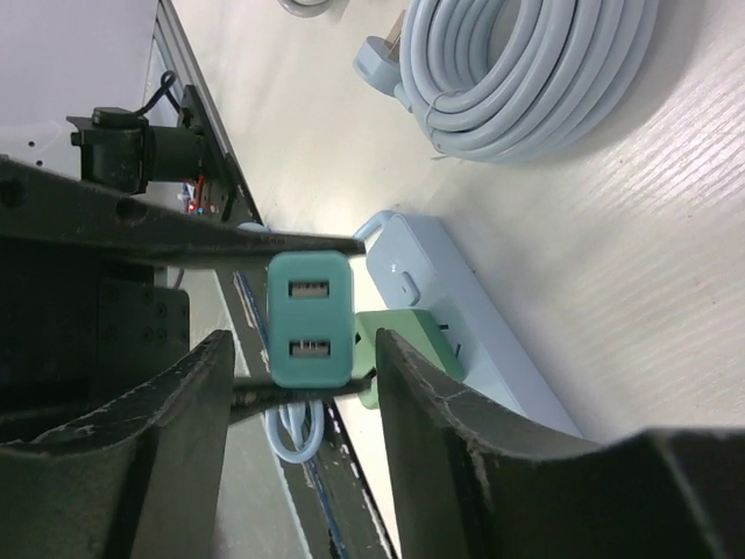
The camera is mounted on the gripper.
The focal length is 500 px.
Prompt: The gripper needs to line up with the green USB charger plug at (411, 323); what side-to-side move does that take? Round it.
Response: Right: 2 inches

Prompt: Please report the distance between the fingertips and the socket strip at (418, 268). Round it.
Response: Around 5 inches

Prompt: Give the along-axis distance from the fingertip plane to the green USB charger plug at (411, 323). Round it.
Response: Around 2 inches

